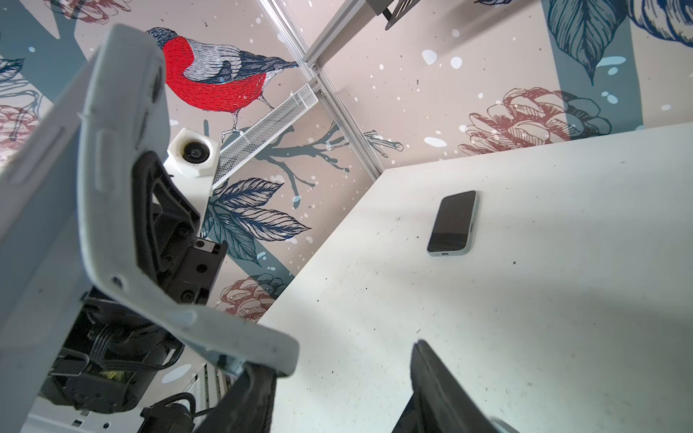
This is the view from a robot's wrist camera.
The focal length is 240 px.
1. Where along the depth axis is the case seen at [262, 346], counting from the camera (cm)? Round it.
~8 centimetres.
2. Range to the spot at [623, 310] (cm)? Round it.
~24 centimetres.
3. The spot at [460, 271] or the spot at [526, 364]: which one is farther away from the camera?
The spot at [460, 271].
